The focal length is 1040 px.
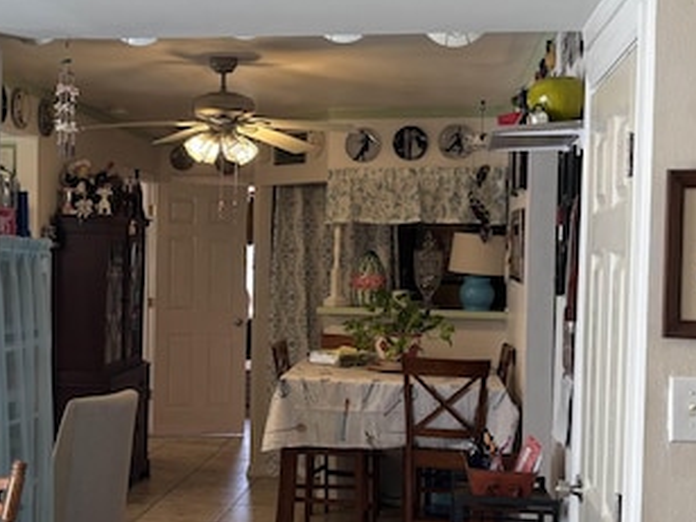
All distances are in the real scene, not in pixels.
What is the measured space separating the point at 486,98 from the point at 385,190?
816mm

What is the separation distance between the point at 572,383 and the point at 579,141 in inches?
28.5

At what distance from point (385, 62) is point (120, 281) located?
2.25 meters

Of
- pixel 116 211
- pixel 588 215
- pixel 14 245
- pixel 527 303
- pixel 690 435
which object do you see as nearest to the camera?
pixel 690 435

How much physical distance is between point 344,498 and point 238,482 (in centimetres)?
87

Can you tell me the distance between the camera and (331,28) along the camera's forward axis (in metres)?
3.02

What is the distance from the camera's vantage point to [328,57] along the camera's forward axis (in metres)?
4.89

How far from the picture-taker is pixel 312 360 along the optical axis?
19.0 ft

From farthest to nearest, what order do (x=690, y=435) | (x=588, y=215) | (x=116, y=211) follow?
(x=116, y=211) > (x=588, y=215) > (x=690, y=435)

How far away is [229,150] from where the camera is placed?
545cm

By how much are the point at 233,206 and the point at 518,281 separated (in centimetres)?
315

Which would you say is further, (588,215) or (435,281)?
(435,281)

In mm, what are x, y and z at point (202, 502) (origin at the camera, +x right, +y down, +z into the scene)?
(-863, 1430, 6072)

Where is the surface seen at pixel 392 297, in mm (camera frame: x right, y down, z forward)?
(243, 205, 5903)

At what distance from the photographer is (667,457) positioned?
208 cm

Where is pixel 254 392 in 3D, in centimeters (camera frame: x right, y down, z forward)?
(-60, 84, 663)

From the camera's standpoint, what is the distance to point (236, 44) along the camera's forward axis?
4.60 meters

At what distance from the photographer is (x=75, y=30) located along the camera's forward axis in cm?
304

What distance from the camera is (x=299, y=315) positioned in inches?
274

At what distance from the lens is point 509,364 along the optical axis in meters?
5.40

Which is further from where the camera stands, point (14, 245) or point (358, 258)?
point (358, 258)

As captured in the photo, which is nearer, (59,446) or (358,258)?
(59,446)

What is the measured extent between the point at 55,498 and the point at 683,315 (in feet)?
8.00
